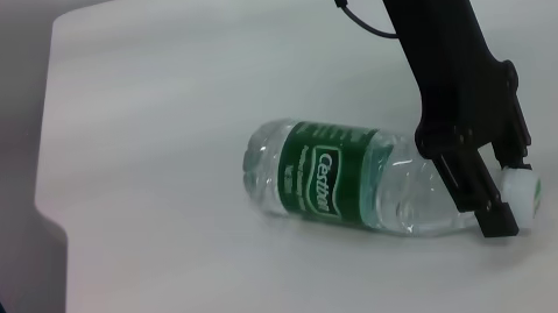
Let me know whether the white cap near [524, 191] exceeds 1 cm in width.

yes

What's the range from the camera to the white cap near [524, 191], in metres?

0.40

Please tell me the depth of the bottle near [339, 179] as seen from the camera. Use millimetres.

409

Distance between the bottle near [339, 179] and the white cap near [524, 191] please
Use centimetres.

11

